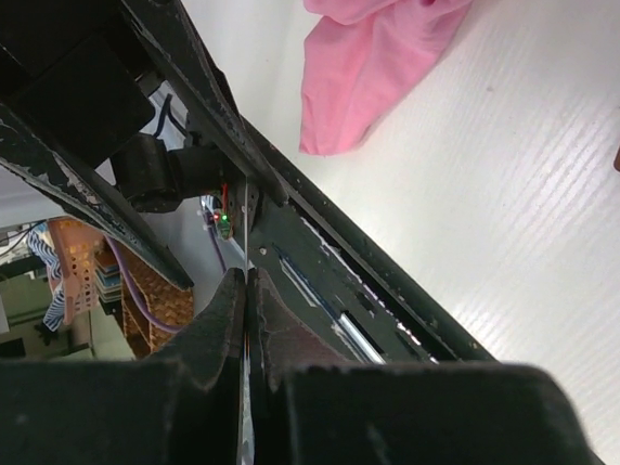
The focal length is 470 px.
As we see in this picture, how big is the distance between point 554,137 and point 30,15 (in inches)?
10.26

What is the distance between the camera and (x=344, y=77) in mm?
370

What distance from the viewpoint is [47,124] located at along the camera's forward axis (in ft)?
0.53

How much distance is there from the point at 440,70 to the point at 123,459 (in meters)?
0.33

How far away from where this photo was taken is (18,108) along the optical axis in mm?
144

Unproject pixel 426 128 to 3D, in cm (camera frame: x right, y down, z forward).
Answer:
(8.0, -7.3, 33.9)

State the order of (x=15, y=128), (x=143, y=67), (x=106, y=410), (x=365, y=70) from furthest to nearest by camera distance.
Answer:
(x=365, y=70) > (x=143, y=67) > (x=15, y=128) > (x=106, y=410)

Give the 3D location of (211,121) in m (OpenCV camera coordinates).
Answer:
(-0.033, -0.037, 0.153)

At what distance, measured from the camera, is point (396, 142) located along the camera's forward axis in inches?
14.27

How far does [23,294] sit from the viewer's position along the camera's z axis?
4.53 meters

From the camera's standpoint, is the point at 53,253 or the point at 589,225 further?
the point at 53,253

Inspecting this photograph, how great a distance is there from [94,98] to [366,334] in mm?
332

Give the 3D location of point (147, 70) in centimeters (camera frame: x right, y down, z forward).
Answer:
(-6.4, -6.4, 17.7)

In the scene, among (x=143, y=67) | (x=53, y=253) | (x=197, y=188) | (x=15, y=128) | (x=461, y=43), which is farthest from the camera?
(x=53, y=253)

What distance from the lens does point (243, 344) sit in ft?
0.30

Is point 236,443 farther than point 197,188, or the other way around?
point 197,188

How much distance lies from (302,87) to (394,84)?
101 millimetres

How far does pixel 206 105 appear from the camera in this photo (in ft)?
0.49

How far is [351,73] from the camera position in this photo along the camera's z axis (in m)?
0.36

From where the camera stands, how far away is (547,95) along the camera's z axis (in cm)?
27.1

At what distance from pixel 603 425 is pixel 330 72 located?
29.4 cm

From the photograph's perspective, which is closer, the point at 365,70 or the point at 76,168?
the point at 76,168

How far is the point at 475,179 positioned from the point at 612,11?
0.368 feet
